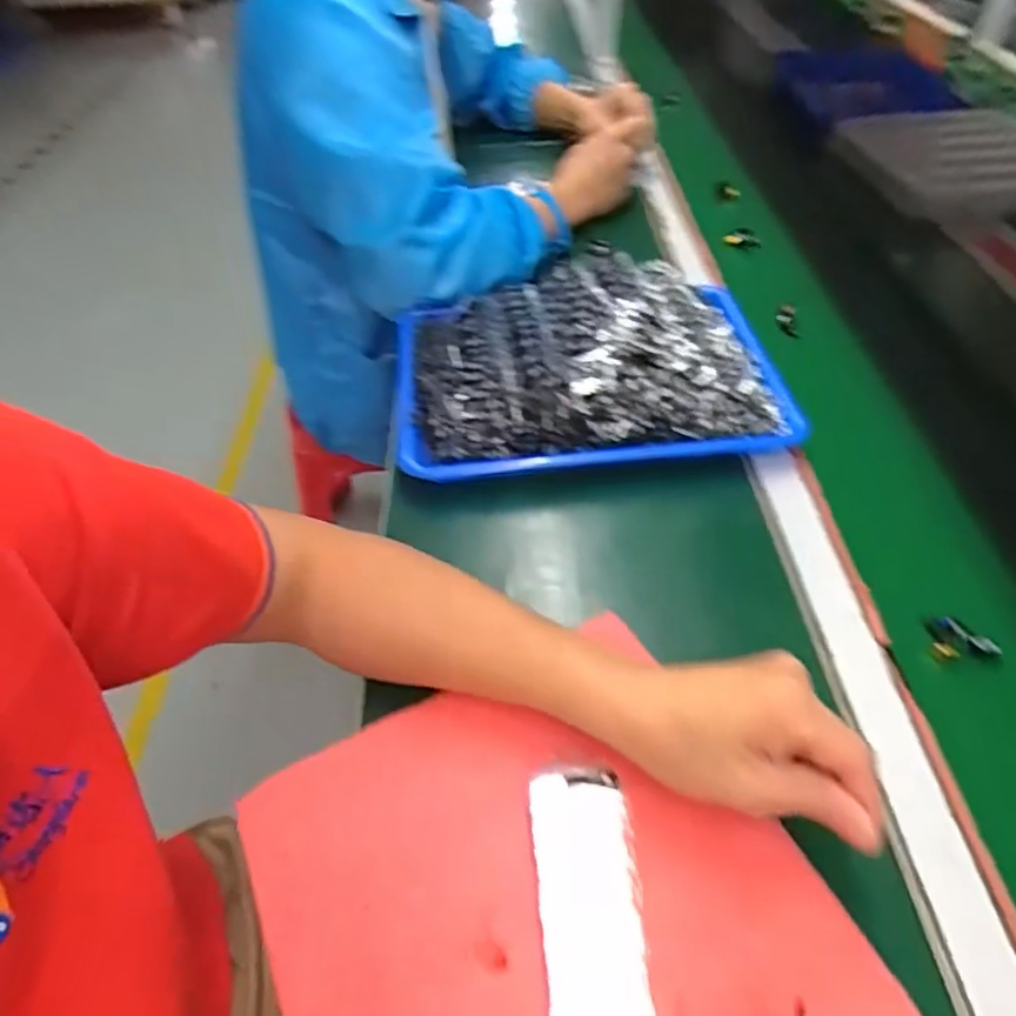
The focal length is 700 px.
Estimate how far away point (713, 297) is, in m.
0.58
